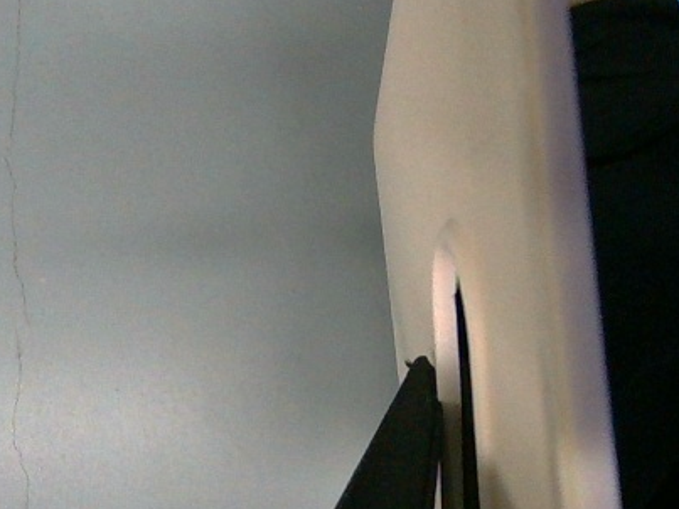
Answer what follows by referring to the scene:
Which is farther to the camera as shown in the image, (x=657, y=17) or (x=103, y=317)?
(x=103, y=317)

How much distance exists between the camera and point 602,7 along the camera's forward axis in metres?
0.256

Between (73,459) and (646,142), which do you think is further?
(73,459)

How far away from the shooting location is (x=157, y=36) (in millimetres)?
323

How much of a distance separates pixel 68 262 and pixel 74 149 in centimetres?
5.3

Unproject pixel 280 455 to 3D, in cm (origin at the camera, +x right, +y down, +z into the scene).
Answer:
(-2.7, 9.2, 30.9)

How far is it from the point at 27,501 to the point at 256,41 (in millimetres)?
237

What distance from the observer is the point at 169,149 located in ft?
1.047

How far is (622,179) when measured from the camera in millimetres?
248

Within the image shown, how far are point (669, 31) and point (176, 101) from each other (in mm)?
216

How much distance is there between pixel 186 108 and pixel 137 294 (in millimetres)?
90

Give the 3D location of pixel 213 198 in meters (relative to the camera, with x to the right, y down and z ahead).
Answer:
(-0.059, -0.026, 0.317)

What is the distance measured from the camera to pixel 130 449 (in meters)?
0.310

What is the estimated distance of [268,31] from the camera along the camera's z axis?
32.3 cm

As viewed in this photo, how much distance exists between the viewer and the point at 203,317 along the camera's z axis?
31.3 centimetres

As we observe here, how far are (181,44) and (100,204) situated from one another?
0.085m

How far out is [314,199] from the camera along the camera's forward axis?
12.46 inches

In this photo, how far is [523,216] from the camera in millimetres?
60

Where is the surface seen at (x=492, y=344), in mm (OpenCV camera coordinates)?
(17, 10, 73)

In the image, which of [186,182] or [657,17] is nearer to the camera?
[657,17]

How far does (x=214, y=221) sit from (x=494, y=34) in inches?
10.23
